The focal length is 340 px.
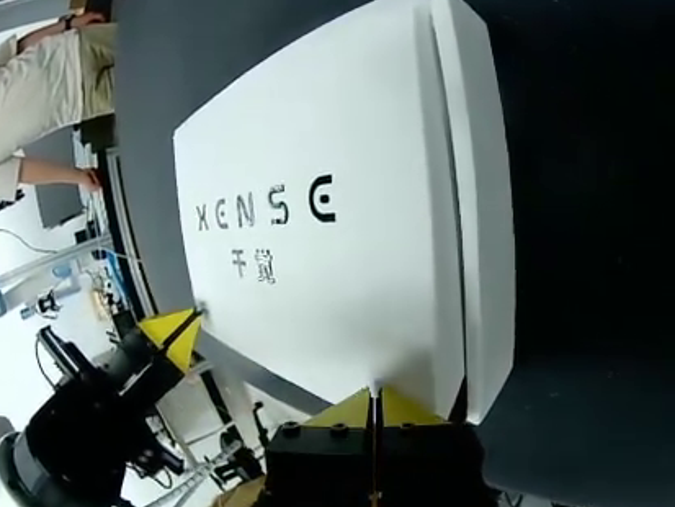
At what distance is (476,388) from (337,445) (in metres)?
0.047

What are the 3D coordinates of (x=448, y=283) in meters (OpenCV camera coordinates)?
(0.028, 0.008, 0.084)

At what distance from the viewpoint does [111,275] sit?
1240 millimetres

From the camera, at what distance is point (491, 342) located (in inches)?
3.70

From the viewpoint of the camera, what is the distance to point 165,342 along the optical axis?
0.664 ft

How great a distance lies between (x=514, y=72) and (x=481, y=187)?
0.053 metres

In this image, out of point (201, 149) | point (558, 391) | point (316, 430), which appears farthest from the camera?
point (201, 149)

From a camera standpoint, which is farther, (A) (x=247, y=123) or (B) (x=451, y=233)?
(A) (x=247, y=123)

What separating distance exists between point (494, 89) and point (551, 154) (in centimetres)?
2.9

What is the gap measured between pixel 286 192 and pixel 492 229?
68 millimetres

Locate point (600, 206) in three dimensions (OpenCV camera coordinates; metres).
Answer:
(0.084, -0.016, 0.087)

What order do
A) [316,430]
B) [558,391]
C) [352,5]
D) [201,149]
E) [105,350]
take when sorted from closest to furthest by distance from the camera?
[316,430], [558,391], [352,5], [201,149], [105,350]

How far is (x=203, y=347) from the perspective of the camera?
430 millimetres

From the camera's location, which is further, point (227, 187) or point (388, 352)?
point (227, 187)

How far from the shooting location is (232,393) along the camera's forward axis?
2817 millimetres

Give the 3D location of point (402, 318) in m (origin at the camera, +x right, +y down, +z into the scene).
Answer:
(0.018, 0.018, 0.092)

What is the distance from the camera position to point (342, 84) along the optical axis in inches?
3.56

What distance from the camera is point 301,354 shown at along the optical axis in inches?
5.20

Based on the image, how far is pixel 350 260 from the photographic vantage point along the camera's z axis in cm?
10.1

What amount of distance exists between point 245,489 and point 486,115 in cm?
244.5

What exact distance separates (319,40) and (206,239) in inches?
4.78

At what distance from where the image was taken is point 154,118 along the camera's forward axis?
362 mm
